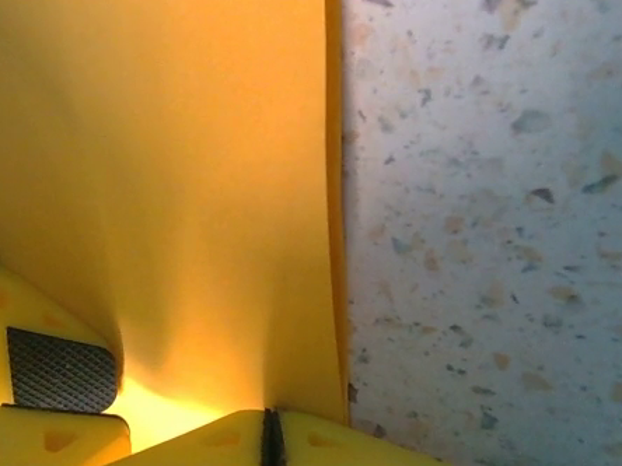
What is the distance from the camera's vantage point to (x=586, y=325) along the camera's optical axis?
6.5cm

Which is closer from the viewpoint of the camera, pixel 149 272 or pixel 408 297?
pixel 408 297

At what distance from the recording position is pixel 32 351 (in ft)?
0.34

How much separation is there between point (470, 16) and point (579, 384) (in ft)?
0.15

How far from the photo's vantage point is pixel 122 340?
0.11m

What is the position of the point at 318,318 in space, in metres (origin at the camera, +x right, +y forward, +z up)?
(0.001, 0.082, -0.013)

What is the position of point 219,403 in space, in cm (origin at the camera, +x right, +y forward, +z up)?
(-1.7, 9.8, -3.1)

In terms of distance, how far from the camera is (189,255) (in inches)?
3.58

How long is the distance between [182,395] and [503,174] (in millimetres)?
71

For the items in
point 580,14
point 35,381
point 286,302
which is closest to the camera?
point 580,14

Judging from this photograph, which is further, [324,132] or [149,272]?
[149,272]

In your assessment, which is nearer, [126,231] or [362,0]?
[362,0]

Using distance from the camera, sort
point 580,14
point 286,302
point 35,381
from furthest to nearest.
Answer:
point 35,381 > point 286,302 > point 580,14

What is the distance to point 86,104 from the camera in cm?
9.2

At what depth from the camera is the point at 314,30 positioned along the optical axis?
0.07 metres

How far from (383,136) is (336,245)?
1.7 centimetres

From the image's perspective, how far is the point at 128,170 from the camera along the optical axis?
92mm

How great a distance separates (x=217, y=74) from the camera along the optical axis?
7.8 cm

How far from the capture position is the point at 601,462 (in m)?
0.07

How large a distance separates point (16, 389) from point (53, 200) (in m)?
0.04

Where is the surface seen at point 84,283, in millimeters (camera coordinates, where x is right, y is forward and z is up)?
(-46, 108, -10)

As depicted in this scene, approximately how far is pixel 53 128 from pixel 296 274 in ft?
0.18

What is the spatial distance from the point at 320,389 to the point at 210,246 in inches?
1.11
